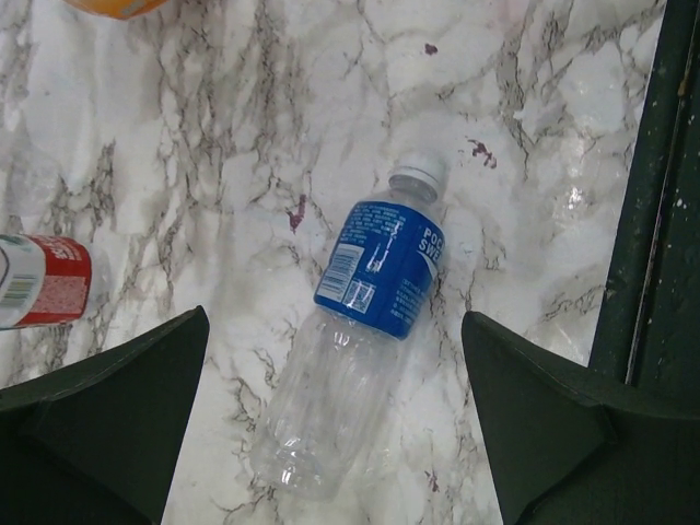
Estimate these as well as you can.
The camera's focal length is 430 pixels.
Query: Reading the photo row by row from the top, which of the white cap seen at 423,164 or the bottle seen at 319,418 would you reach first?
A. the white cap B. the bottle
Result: A. the white cap
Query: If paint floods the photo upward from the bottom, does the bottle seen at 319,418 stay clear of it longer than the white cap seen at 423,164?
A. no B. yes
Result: A. no
